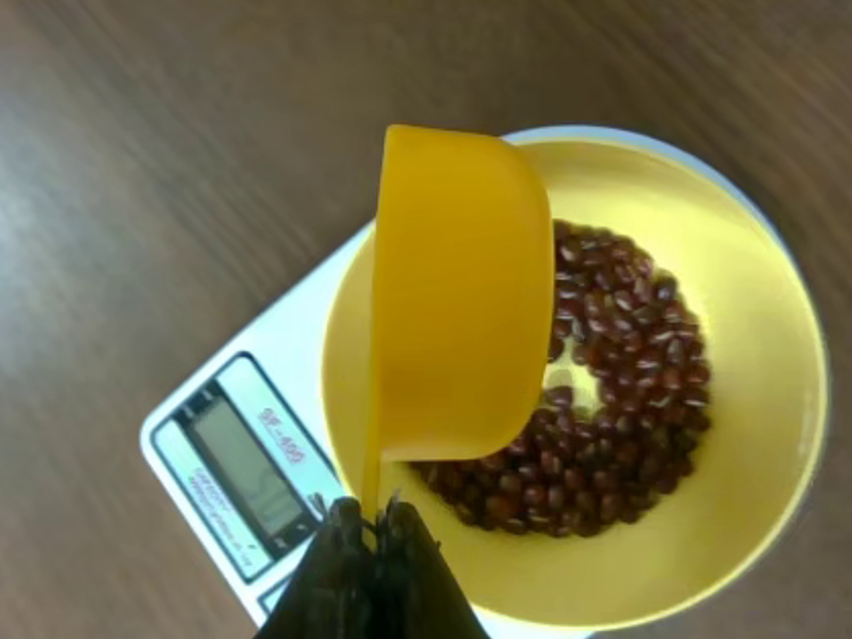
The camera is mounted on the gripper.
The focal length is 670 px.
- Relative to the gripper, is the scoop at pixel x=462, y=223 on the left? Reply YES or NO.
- NO
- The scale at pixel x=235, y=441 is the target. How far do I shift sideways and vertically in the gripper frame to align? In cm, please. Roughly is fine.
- 5 centimeters to the left; 8 centimeters down
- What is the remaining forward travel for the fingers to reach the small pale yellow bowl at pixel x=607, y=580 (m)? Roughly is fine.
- 0.05 meters
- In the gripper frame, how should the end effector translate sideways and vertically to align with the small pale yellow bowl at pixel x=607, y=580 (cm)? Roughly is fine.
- 6 centimeters to the right; 6 centimeters down
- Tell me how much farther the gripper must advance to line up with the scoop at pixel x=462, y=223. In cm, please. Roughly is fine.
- 3 centimeters
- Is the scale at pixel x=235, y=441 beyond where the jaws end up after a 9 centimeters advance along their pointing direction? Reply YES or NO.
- YES
